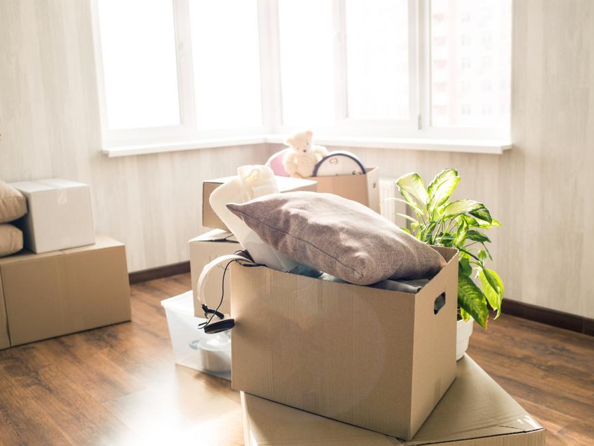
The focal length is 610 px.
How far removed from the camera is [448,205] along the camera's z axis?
1557mm

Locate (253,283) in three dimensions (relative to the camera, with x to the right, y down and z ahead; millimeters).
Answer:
(-81, 112, 1142)

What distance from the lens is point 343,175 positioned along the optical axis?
103 inches

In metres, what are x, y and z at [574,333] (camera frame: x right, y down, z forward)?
(1.17, 0.46, 2.56)

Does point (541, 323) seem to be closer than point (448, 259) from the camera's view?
No

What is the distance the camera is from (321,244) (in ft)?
3.41

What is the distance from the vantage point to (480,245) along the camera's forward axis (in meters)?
2.96

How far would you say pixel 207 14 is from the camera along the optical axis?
3.73m

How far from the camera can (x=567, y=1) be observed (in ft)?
7.94

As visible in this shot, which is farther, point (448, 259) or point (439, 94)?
point (439, 94)

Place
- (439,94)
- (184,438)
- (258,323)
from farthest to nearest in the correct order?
(439,94), (184,438), (258,323)

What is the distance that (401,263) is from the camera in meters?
1.05

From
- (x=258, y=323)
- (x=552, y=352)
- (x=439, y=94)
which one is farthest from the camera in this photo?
(x=439, y=94)

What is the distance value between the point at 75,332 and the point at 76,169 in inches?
36.3

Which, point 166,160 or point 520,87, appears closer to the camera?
point 520,87

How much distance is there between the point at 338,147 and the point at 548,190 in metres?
1.30

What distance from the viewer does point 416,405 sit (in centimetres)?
103

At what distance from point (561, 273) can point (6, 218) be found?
7.81 feet

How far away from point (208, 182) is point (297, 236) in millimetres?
1097

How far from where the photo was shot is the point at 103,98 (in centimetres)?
333

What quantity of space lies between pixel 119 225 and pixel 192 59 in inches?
42.7

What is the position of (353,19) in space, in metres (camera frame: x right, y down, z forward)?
(0.32, -1.15, 3.45)

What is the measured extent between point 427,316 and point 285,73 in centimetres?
320
